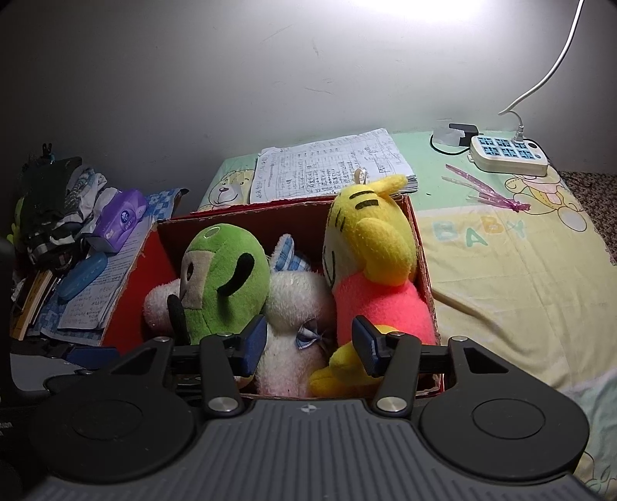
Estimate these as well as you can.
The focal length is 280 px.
Relative to the camera, the spot at [123, 347] sits at a depth of 23.3 cm.
Relative to the camera, the spot at [532, 242] sits at a depth of 33.8 cm.
The camera is separated from the spot at [352, 413] by 5.4 cm.
The z-distance from the camera to the pale bed sheet at pixel [501, 278] is 31.6 cm.
Relative to the camera, the spot at [308, 363] sits at a depth of 21.8 cm.
In the real scene, the pale bed sheet at pixel [501, 278] and the spot at [123, 347] are separated by 44.9 cm, point to point.
The estimated depth of the spot at [326, 315] from the camera is 22.8 cm.
Comparing the spot at [128, 287] and the spot at [201, 90], the smaller distance from the camera belongs to the spot at [128, 287].
